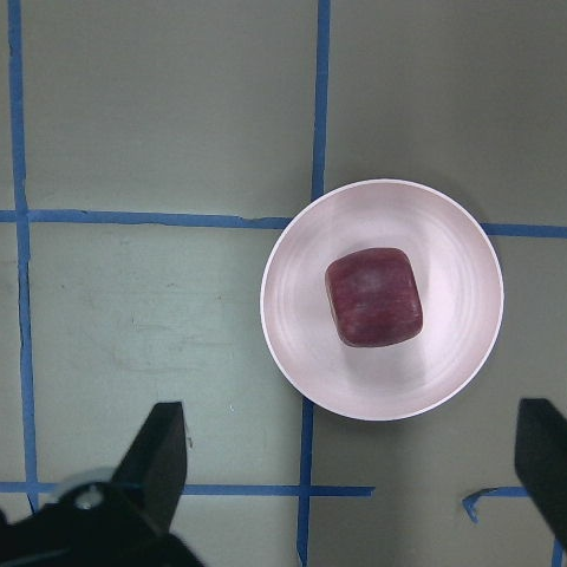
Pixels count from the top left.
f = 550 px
For the fingers to line up with the dark red apple, the hand should shift 2.7 cm right.
The distance from the fingertips to the wide pale pink plate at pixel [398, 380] is 32.0 cm.
The camera sees the dark red apple at a depth of 38.2 cm.
